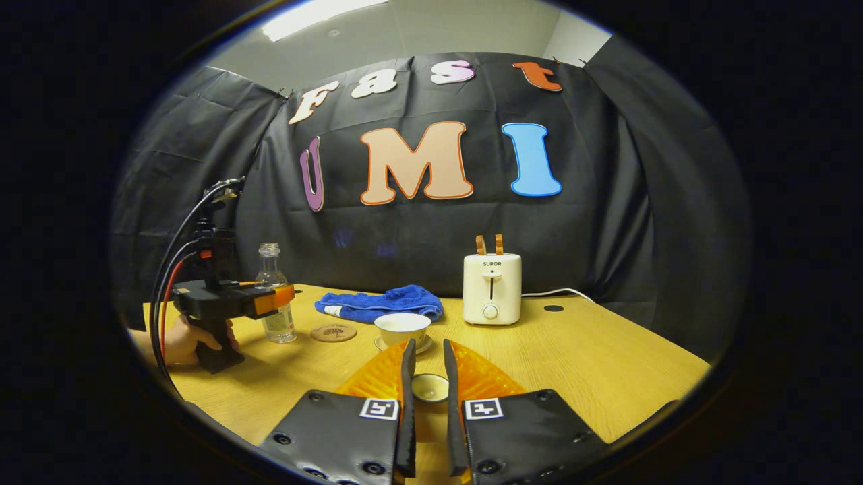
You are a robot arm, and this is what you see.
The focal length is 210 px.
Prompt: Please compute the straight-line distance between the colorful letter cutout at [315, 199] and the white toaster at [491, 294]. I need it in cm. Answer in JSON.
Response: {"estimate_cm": 75.1}

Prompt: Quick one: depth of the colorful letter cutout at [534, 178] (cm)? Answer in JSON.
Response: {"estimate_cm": 58.5}

